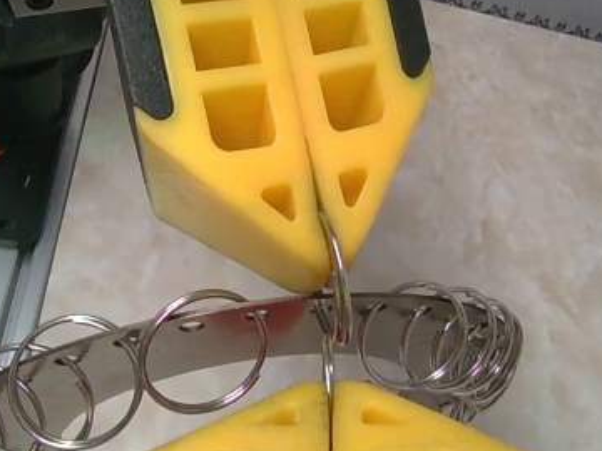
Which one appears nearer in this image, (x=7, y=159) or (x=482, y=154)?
(x=7, y=159)

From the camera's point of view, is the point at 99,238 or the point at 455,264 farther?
the point at 455,264

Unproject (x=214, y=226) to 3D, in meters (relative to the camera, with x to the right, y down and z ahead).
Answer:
(-0.014, 0.000, 0.113)

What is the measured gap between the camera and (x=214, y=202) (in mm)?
106

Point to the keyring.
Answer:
[213, 338]

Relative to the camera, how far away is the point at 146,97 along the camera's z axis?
0.330 ft

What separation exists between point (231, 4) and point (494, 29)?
63.1 cm

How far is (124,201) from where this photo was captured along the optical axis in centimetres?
43.1

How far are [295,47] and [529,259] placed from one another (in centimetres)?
43.8

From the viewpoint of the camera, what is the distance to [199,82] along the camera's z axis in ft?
0.335

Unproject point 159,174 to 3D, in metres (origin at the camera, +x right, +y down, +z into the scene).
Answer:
(-0.023, -0.008, 0.108)

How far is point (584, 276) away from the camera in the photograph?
51.1cm

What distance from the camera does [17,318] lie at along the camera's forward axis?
37.4 centimetres

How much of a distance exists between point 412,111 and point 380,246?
1.195ft

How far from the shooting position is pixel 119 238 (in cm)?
41.6

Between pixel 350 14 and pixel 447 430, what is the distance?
0.068 metres

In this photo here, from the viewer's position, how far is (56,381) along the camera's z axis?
12.4cm
